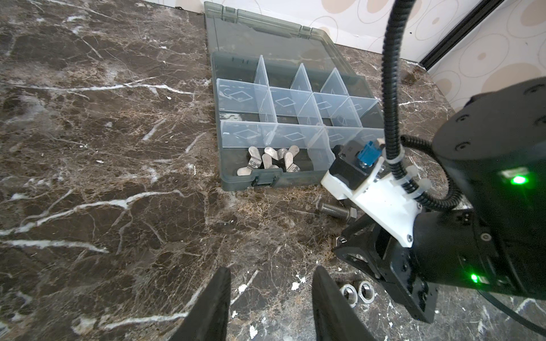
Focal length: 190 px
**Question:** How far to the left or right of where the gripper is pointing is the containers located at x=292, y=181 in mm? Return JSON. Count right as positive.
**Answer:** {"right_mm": 28}

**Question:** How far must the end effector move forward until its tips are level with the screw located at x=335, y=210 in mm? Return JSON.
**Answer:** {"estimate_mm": 157}

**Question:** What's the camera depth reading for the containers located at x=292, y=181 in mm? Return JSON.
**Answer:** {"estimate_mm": 254}

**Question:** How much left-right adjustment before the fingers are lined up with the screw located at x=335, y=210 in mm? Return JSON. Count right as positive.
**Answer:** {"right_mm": 92}

